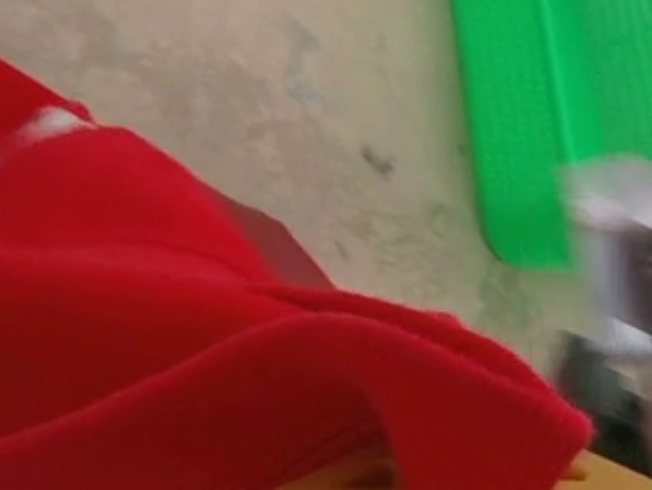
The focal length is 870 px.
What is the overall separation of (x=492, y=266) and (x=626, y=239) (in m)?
0.450

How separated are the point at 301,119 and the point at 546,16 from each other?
188 millimetres

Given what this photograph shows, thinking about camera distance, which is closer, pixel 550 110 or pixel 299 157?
pixel 299 157

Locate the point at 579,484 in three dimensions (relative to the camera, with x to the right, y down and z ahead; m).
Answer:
(0.023, 0.021, 0.077)

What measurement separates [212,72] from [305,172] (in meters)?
0.080

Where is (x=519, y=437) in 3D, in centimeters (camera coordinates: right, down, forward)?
(1.5, 1.5, 6.9)

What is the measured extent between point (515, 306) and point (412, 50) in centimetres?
20.3

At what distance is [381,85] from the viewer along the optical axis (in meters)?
0.580

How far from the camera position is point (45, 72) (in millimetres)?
401

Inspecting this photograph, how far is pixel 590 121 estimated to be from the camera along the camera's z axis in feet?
2.568

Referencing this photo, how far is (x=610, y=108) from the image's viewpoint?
2.561ft

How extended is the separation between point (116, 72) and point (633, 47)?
529mm

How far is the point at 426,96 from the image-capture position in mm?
616

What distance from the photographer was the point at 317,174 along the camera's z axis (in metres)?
0.516

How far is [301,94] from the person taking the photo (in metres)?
0.521

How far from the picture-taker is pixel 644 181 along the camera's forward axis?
0.202 m

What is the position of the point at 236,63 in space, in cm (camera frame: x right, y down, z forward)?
(-4.9, -10.1, 48.8)

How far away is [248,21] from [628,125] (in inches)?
16.60

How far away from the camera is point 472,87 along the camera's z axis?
63.5 centimetres
